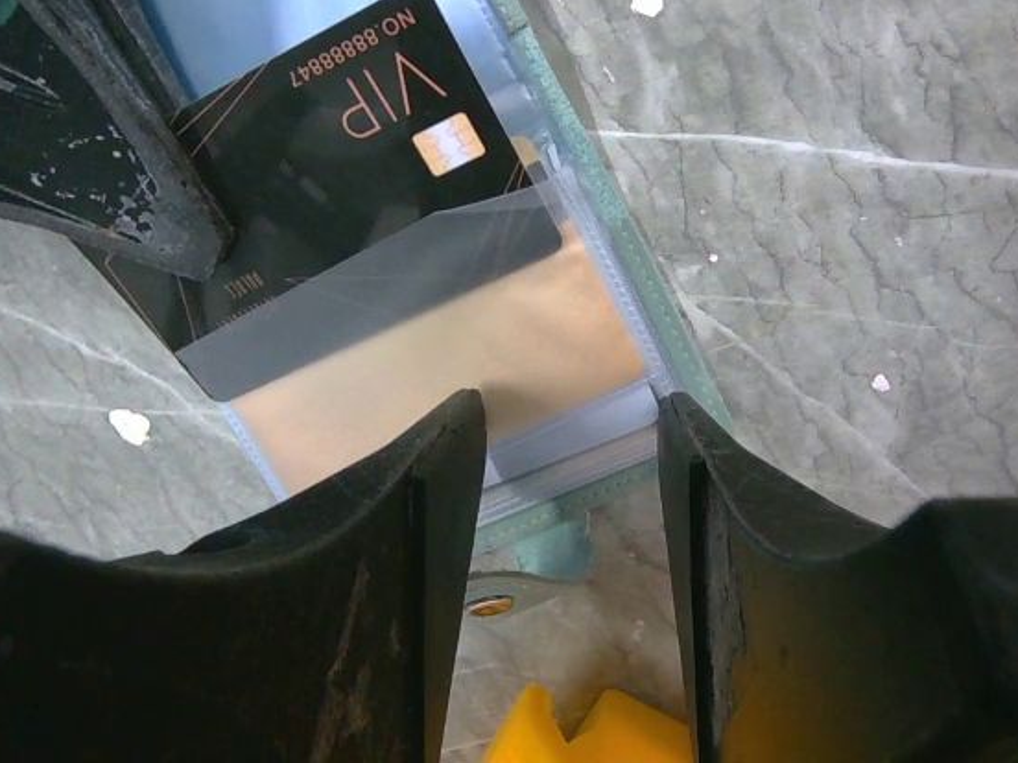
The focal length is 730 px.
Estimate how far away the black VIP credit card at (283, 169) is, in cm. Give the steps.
True span: about 3.7 cm
Edges: (234, 79), (334, 264)
Apparent span = sqrt((334 - 234)^2 + (264 - 79)^2) = 210 px
Distance from the camera = focal length * true span / apparent span = 730 * 3.7 / 210 = 12.9 cm
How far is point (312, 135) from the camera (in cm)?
13.1
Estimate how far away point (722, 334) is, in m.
0.163
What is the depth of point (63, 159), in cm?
12.0
